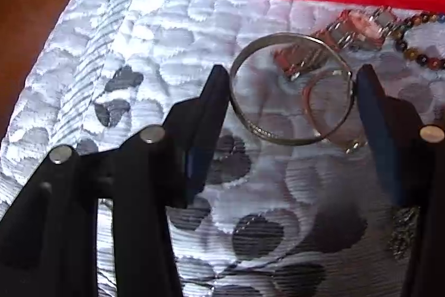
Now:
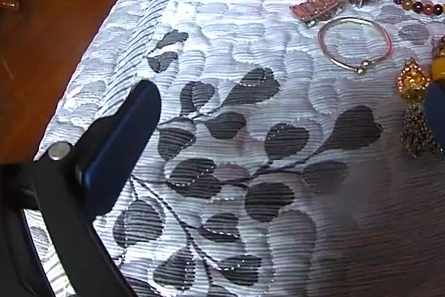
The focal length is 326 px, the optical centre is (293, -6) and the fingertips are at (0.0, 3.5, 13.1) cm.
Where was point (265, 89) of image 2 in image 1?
[234, 166]
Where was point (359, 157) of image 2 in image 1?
[339, 259]
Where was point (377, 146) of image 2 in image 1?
[360, 247]
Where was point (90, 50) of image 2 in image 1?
[33, 79]
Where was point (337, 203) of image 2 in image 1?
out of view
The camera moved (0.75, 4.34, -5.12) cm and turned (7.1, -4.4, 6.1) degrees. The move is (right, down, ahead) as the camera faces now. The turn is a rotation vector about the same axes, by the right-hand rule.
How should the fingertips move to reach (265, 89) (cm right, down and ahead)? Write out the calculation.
In image 1: (234, 166)
Lens distortion: too large to triangulate
Depth by eye ≈ 17.1 cm
Right of the camera = (x − centre x) × depth ÷ focal length = (265 − 293) × 17.1 ÷ 326 = -1.5 cm
Down from the camera = (y − centre y) × depth ÷ focal length = (89 − (-6)) × 17.1 ÷ 326 = 5.0 cm
From the fingertips = (right, down, depth) − fingertips = (-1.5, 5.0, 17.1) − (0.0, 3.5, 13.1) = (-1.5, 1.5, 4.0) cm
Between the fingers? no
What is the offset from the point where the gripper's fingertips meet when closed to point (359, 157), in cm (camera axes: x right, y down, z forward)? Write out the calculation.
In image 1: (339, 259)
Lens distortion: too large to triangulate
Depth by eye ≈ 13.6 cm
Right of the camera ≈ 3.1 cm
Down from the camera ≈ 7.6 cm
From the fingertips = (right, down, depth) − fingertips = (3.1, 7.6, 13.6) − (0.0, 3.5, 13.1) = (3.1, 4.1, 0.5) cm
Between the fingers? no
